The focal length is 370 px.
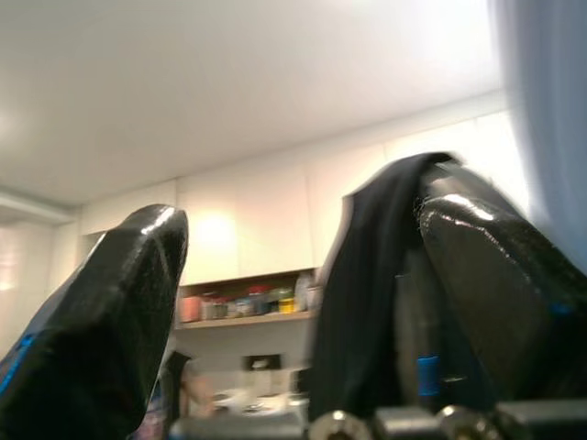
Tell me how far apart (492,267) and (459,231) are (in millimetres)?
10

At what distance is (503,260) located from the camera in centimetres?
6.6

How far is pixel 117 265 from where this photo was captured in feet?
0.216

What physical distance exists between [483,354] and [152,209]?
0.264 feet

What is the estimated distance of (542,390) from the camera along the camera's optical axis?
0.212 feet

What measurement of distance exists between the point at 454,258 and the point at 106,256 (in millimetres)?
71

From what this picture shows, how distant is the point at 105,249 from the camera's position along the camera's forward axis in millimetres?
73

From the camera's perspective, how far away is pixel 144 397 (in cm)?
7.1

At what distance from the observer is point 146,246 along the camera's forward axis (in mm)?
68

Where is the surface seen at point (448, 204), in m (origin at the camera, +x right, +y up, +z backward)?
(0.034, 0.002, -0.082)

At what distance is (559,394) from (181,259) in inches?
3.10

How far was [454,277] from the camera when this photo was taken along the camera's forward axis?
0.083m

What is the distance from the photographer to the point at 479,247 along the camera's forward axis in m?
0.071

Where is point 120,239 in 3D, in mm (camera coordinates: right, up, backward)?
(-35, -5, -76)
